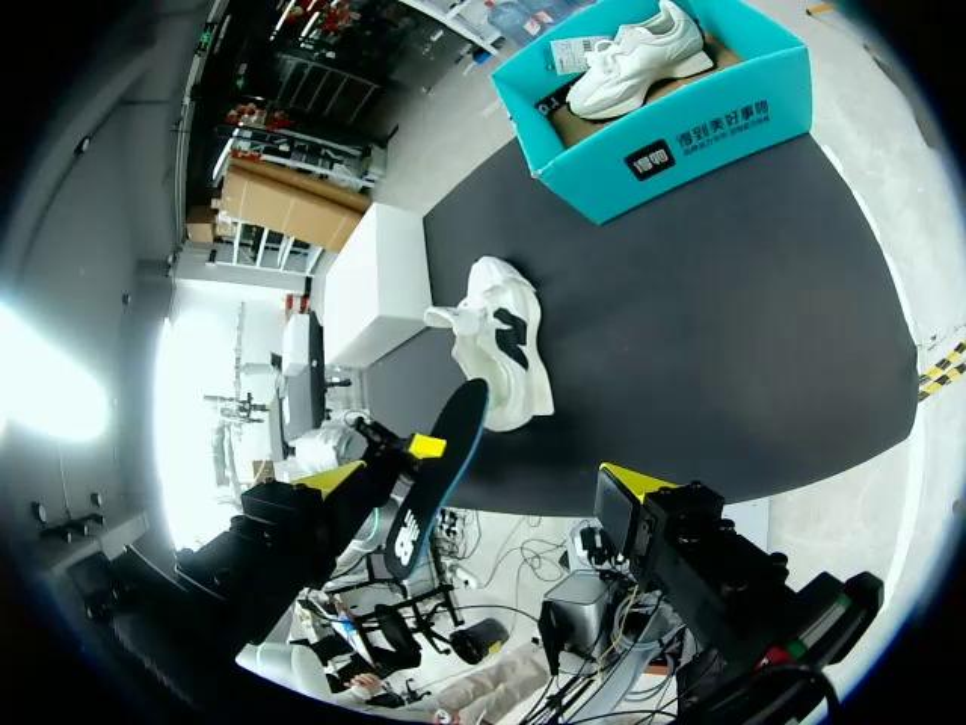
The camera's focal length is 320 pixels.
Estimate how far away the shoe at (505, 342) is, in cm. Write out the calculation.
Physical size ≈ 13.6 cm
Edges: (460, 368), (538, 324)
Size in the image = √((538 - 460)² + (368 - 324)²) = 90 px
Distance from the camera = focal length × physical size / size in the image = 320 × 13.6 / 90 = 48.4 cm
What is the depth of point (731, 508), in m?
0.70
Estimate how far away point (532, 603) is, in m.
1.30
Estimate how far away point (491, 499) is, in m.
0.55
